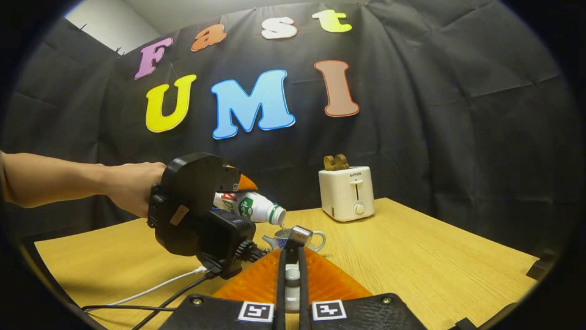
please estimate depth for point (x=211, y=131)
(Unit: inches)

29.5 in

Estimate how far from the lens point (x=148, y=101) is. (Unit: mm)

738 mm

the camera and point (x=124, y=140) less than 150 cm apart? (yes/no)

Yes

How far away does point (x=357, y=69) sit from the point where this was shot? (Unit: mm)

782 mm

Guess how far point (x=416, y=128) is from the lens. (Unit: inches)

25.3 in

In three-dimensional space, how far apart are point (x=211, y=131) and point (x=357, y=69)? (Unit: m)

0.737 m

